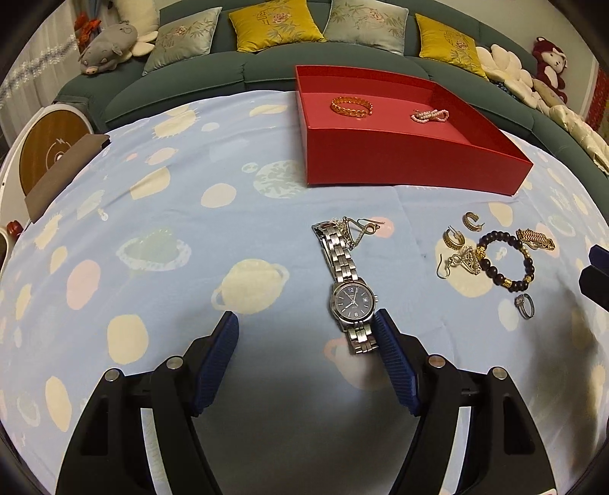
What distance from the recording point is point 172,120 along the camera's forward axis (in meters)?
0.259

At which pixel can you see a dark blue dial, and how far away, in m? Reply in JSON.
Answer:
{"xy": [352, 301], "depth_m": 0.119}

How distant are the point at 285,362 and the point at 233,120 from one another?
0.912 ft

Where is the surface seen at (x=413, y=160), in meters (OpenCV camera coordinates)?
(0.082, -0.072, 0.156)

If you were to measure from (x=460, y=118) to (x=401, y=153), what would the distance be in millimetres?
220

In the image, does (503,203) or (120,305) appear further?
(503,203)

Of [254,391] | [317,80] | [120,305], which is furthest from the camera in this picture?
[317,80]

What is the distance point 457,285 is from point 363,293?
6.7cm

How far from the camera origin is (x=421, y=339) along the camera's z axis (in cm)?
11.2

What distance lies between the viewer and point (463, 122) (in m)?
0.242

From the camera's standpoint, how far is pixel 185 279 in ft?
0.436

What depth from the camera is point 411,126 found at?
250 millimetres

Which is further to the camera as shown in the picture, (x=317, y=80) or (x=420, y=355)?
(x=317, y=80)

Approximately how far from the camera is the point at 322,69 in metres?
0.267

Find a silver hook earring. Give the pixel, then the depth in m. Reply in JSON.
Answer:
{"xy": [365, 229], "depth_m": 0.153}

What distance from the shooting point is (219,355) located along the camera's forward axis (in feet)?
0.286

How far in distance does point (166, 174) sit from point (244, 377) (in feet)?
0.659

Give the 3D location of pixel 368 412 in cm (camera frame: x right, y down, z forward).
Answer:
(3.0, 7.5, 9.3)

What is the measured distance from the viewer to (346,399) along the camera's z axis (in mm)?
97
